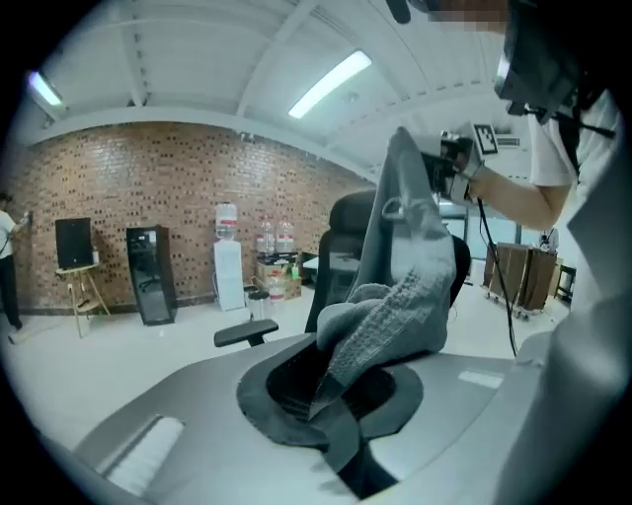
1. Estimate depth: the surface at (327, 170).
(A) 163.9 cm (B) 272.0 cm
(B) 272.0 cm
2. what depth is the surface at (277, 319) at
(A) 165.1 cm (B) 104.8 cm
(A) 165.1 cm
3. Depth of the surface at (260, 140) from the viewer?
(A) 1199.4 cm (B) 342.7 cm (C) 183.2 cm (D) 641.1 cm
(C) 183.2 cm
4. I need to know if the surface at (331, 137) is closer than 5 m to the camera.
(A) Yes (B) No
(A) Yes
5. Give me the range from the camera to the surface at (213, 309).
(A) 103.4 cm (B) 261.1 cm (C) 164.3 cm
(C) 164.3 cm
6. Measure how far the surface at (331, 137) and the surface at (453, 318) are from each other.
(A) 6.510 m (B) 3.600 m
(B) 3.600 m
